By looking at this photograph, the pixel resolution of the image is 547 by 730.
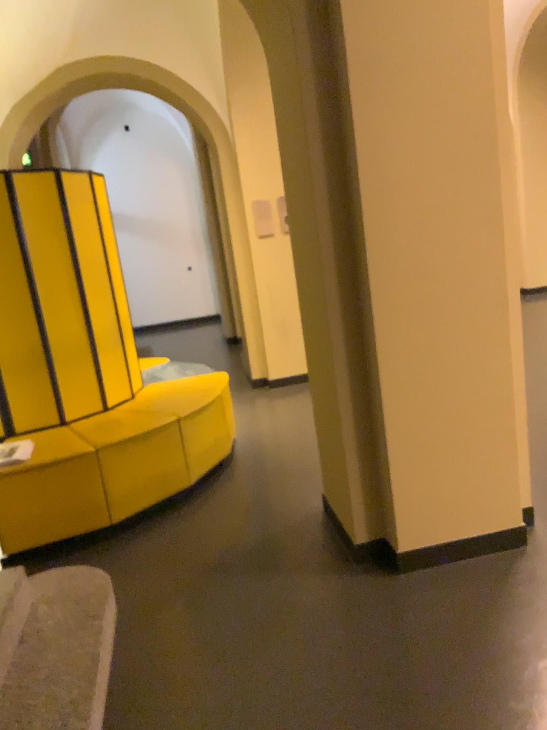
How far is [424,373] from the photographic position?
2361mm

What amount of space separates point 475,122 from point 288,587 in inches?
75.6

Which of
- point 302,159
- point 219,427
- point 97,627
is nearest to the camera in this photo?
point 97,627

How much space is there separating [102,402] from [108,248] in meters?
0.97

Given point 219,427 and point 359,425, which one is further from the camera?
point 219,427

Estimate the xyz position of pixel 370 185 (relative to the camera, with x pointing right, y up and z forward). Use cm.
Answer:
(35, 61, 219)

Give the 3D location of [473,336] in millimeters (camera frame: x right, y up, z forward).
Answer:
(775, 79, 2367)

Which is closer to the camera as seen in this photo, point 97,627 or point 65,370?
point 97,627

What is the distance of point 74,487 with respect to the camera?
305 centimetres

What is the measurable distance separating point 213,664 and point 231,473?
5.65 feet

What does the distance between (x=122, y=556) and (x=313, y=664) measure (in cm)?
121

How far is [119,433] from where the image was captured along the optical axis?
320 cm

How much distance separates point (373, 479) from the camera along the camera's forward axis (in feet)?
8.38

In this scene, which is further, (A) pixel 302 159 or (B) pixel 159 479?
(B) pixel 159 479

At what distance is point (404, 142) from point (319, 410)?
126cm

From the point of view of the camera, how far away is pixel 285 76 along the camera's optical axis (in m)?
2.41

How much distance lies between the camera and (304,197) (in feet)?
7.91

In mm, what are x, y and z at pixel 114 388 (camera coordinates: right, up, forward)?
(-994, -193, 3850)

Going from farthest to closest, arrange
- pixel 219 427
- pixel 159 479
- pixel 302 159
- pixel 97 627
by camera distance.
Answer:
pixel 219 427 > pixel 159 479 > pixel 302 159 > pixel 97 627

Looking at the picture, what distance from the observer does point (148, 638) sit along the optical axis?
2.28 metres

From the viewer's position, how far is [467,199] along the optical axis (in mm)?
2264

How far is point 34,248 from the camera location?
339 centimetres

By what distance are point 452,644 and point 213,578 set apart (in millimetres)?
1023
